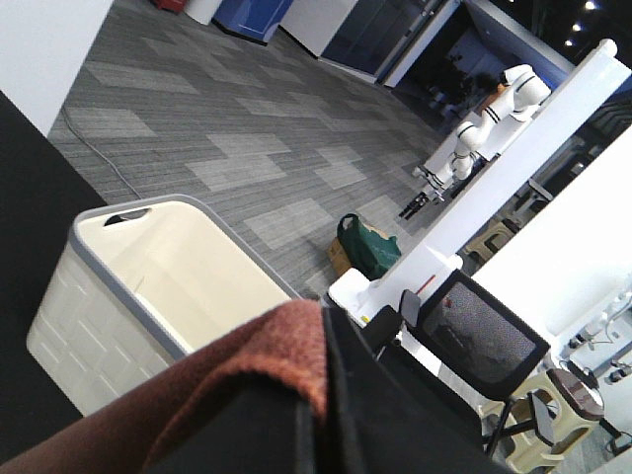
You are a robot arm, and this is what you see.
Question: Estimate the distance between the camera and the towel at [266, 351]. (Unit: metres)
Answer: 0.09 m

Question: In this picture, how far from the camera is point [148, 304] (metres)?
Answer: 0.84 m

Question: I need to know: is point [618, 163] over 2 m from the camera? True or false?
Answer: True

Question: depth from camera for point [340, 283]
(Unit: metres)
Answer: 2.34 m

